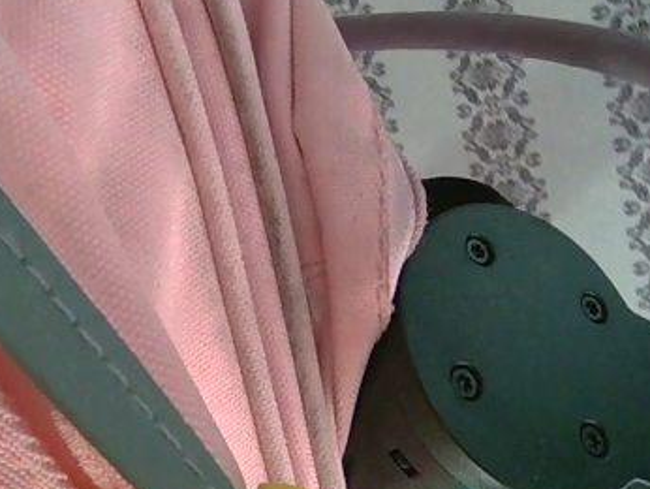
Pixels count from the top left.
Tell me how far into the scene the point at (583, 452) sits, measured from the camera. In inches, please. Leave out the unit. 5.1
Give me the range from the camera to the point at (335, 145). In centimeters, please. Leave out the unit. 13.5
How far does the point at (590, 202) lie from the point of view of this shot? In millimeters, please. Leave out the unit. 730
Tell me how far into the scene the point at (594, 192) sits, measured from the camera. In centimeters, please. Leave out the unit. 72.5
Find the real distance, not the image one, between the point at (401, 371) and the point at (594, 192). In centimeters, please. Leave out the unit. 65.0
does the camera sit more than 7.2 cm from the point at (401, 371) yes
